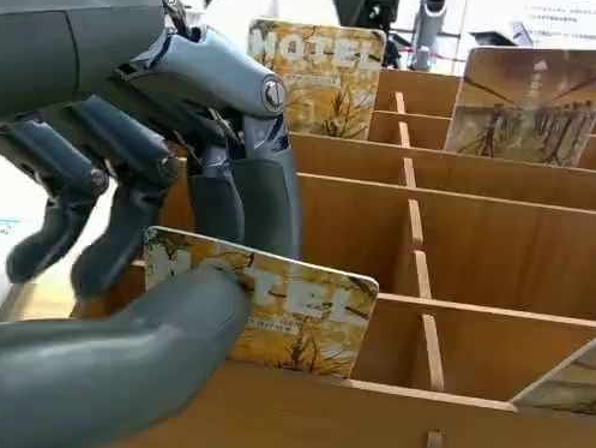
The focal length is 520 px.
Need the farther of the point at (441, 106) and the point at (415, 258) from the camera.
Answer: point at (441, 106)
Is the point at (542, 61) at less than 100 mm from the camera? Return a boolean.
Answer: False
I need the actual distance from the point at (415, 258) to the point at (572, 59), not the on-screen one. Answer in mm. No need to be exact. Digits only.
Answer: 100
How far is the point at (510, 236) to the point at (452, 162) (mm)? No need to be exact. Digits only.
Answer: 37
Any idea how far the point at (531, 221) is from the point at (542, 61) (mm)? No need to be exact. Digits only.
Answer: 61
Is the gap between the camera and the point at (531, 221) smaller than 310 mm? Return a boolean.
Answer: True
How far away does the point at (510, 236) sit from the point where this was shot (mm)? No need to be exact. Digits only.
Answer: 206
